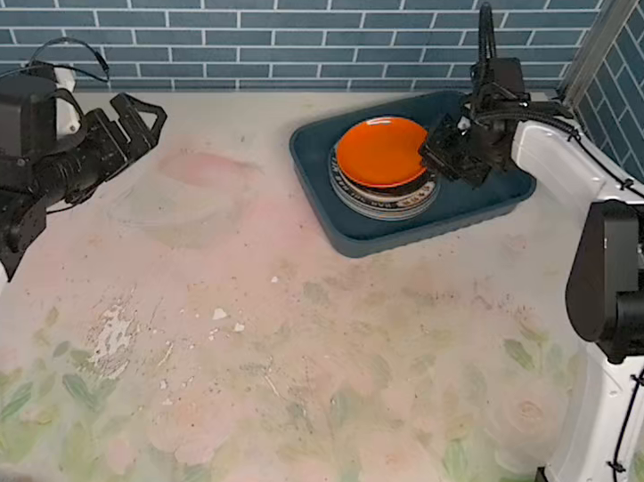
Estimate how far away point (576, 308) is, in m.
0.593
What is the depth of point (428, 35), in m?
1.184
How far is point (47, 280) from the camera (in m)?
0.996
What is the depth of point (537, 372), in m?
0.906
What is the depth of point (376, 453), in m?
0.831
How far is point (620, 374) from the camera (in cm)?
58.2
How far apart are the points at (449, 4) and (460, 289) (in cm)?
48.6
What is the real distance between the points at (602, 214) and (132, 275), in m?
0.659
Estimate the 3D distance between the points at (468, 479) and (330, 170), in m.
0.480
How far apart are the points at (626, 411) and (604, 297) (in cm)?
12.7
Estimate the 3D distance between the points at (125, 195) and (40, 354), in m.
0.291
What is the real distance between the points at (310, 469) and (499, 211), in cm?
49.7
